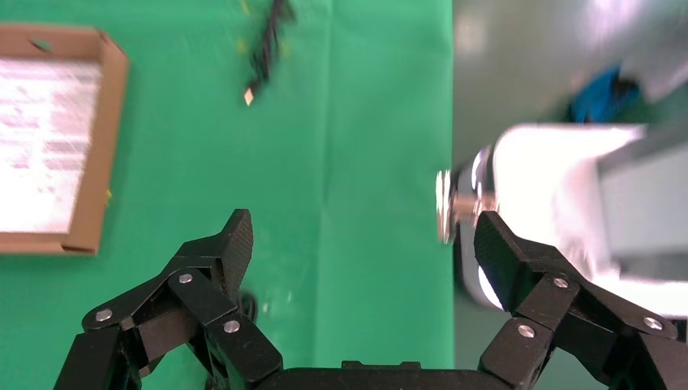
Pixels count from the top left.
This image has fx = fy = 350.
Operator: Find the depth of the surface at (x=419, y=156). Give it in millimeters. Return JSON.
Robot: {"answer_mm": 418}
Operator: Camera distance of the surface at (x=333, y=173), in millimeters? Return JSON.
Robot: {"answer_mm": 406}
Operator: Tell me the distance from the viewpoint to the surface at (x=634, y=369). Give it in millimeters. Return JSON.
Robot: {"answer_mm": 86}
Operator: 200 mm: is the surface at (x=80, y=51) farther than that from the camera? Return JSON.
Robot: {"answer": true}
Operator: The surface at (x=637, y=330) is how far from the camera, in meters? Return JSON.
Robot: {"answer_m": 0.088}
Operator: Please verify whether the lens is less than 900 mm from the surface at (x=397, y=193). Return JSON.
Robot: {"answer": true}
